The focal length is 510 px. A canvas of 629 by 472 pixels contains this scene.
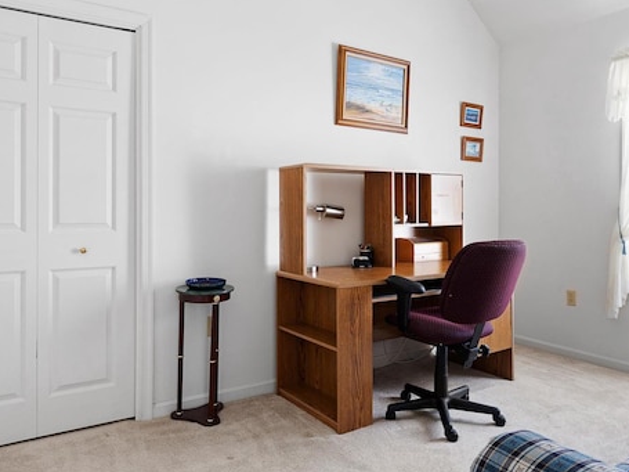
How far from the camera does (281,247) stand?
3197 millimetres

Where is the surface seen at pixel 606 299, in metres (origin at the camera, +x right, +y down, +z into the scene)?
(2.12, 0.46, 3.65)

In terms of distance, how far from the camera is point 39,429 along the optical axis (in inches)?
103

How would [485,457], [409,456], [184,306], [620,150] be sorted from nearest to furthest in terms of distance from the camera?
[485,457] → [409,456] → [184,306] → [620,150]

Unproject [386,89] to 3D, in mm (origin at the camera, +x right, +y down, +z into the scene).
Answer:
(524, -1065, 3666)

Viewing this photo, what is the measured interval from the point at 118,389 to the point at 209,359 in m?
0.49

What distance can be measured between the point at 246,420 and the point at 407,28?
9.57 feet

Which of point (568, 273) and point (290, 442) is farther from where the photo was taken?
point (568, 273)

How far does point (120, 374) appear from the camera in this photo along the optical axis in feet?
9.25

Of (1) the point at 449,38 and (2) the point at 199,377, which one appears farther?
(1) the point at 449,38

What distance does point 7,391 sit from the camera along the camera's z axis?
254 cm

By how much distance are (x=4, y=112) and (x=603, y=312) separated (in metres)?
3.93

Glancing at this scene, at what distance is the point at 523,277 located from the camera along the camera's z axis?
13.9 ft

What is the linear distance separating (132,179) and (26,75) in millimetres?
681

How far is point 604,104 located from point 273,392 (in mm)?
3055

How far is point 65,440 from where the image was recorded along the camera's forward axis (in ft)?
8.50

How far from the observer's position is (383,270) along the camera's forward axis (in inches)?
124

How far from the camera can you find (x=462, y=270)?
8.32 ft

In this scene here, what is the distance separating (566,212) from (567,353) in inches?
42.8

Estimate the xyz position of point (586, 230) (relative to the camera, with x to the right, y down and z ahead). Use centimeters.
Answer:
(205, -4, 377)

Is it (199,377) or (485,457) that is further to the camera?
(199,377)

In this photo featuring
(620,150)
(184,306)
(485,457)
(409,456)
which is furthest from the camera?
(620,150)

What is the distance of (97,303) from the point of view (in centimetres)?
274
